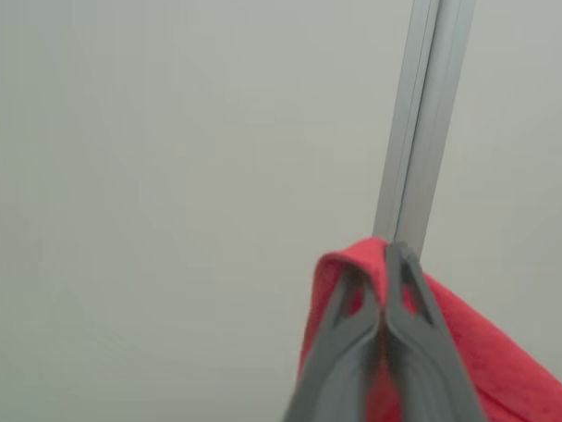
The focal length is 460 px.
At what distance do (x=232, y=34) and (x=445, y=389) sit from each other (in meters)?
0.419

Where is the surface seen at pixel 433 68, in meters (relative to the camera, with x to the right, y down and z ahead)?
(0.161, -0.154, 0.465)

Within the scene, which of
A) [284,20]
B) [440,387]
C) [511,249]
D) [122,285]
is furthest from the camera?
[511,249]

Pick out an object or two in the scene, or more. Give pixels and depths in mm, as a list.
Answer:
- metal post (429, 72): 466 mm

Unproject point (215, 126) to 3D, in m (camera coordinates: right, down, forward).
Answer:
(-0.058, -0.079, 0.450)

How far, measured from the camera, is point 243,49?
1.436 ft

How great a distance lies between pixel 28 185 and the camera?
44.5 cm

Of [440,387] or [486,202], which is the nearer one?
[440,387]

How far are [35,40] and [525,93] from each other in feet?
1.568

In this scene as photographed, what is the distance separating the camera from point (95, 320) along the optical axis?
484 millimetres

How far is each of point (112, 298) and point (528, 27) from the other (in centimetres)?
52.1

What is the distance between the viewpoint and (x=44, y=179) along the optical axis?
44.5cm

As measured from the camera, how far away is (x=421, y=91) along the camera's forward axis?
46.9 centimetres

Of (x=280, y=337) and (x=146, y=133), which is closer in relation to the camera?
(x=146, y=133)

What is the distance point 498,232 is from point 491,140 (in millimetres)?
119

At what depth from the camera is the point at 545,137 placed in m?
0.498

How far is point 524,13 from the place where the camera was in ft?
1.501

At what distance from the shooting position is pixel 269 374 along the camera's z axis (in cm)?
52.7
